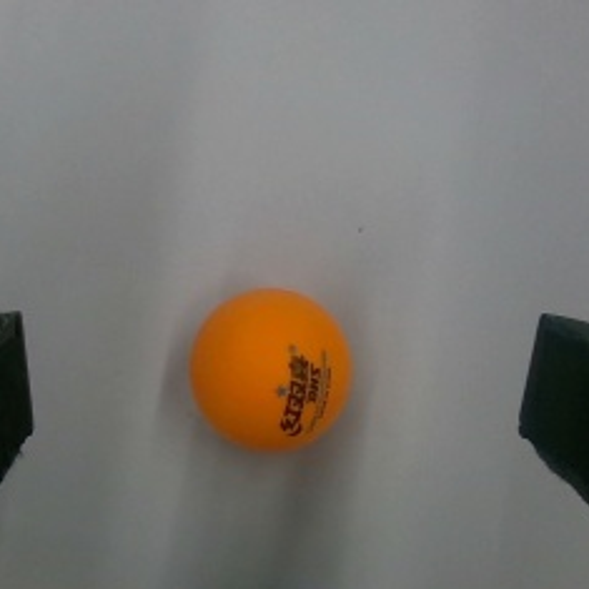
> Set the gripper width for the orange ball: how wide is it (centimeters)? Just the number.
3.8
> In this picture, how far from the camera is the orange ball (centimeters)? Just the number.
12.1
